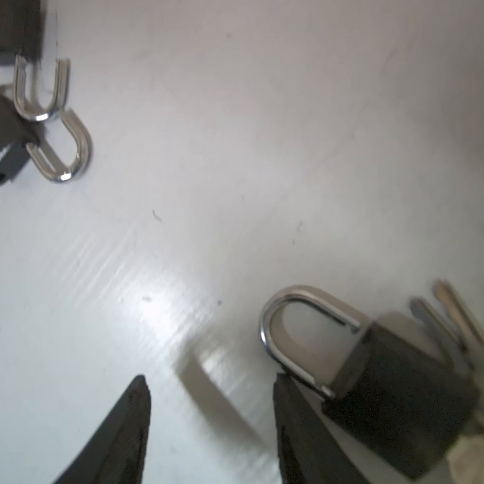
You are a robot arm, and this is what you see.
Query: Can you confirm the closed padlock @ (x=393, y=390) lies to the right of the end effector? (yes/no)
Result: yes
